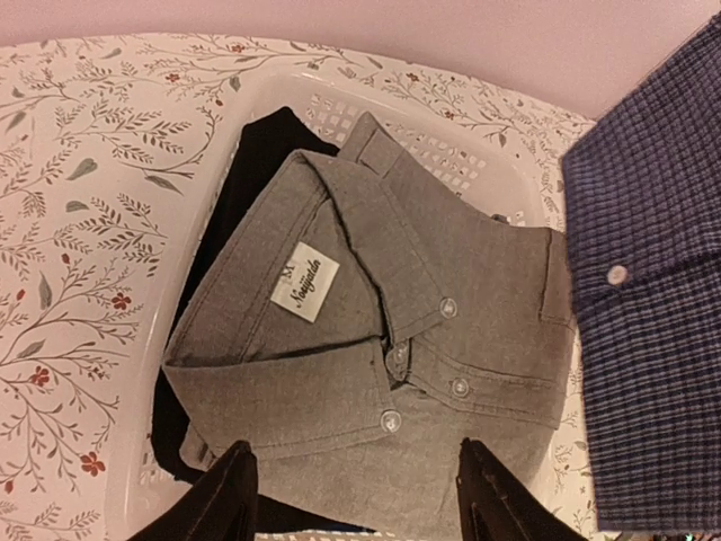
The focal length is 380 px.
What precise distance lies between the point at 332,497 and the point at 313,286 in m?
0.106

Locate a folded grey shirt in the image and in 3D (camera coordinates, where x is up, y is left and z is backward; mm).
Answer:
(383,349), at (-44, -14, -199)

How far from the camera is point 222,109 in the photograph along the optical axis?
35.6 cm

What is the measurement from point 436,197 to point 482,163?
86mm

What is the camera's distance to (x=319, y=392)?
17.0cm

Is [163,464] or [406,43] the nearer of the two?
[163,464]

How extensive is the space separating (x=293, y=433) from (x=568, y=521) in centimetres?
37.0

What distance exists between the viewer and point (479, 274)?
0.265 m

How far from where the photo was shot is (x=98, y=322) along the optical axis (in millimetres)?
245

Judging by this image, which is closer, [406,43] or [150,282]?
[150,282]

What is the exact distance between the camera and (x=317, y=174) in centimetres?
20.1

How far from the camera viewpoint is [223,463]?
7.7 cm

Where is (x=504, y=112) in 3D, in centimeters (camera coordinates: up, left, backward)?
(24.0, -23.0, -53.9)

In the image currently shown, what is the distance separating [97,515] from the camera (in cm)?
19.1

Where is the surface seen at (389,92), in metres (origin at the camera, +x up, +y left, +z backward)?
(0.219, -0.041, -0.453)

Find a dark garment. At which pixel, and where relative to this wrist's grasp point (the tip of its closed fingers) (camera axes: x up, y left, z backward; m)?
(254, 158), offset (0.115, 0.061, -0.121)

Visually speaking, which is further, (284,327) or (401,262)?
(401,262)

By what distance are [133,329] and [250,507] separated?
221mm

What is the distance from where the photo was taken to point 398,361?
20.2cm
